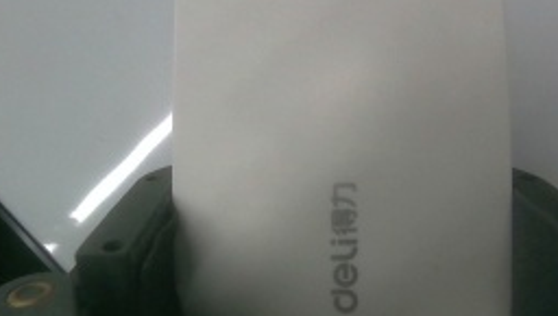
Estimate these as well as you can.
the depth at the eraser at <341, 177>? about 8.5 centimeters
How far away from the viewer does point <391, 179> sit? about 8.4 centimeters
Point <290, 175> is how far from the camera? about 8.5 centimeters
Work out how far point <445, 297> is from the camera's viewpoint. about 8.4 centimeters
point <319, 299> further than 10 centimeters from cam no
Tell me the distance between the eraser at <341, 177> and point <227, 186>. about 2.0 centimeters
please estimate depth for point <227, 186> about 8.6 centimeters
